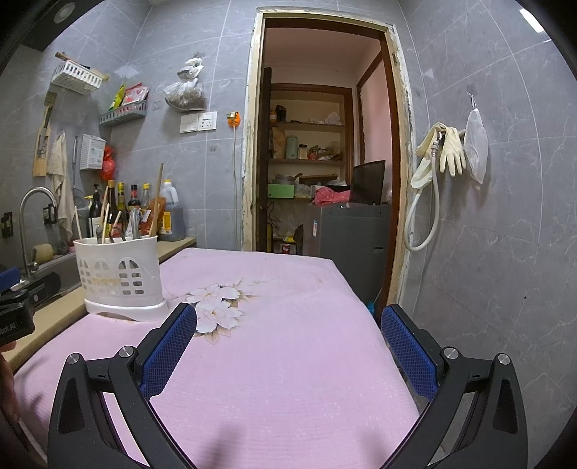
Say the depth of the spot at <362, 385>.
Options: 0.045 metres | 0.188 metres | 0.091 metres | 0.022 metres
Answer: 0.188 metres
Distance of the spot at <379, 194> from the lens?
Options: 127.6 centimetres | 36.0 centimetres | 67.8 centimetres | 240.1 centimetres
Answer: 127.6 centimetres
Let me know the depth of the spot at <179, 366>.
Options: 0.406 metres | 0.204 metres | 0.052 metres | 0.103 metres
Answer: 0.204 metres
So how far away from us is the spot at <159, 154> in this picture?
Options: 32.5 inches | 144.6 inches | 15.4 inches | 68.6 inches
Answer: 32.5 inches
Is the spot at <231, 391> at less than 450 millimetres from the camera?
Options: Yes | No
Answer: Yes
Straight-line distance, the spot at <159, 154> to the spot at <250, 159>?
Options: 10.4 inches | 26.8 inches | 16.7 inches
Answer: 16.7 inches
